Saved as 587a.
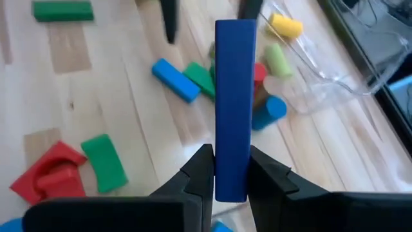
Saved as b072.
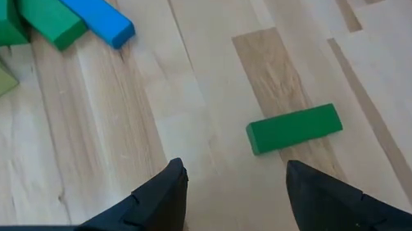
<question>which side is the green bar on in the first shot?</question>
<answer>Left</answer>
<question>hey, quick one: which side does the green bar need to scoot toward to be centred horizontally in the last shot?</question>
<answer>Left</answer>
